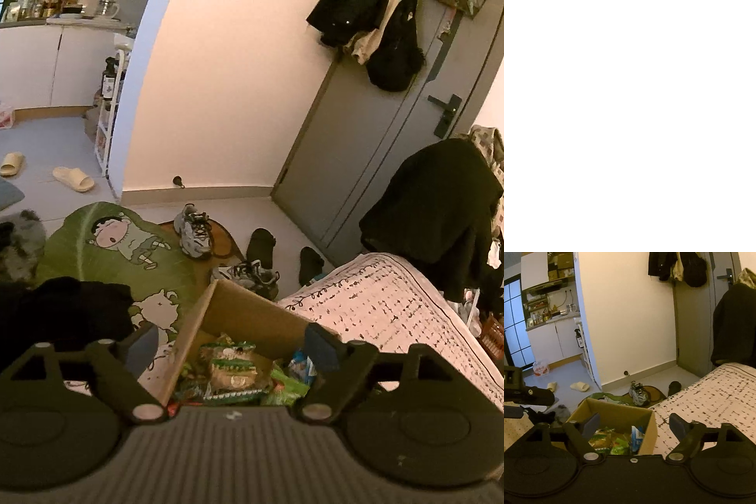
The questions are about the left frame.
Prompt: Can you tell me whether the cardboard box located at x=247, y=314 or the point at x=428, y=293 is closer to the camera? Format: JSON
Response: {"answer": "cardboard box located at x=247, y=314"}

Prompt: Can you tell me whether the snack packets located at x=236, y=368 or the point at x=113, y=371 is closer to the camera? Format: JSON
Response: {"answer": "point at x=113, y=371"}

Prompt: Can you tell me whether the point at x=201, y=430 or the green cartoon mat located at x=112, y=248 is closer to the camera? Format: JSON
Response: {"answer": "point at x=201, y=430"}

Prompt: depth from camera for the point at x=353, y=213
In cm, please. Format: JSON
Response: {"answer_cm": 132.5}

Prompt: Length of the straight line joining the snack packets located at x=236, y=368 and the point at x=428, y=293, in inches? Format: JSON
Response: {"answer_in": 22.4}

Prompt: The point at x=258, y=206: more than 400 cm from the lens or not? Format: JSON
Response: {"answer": false}

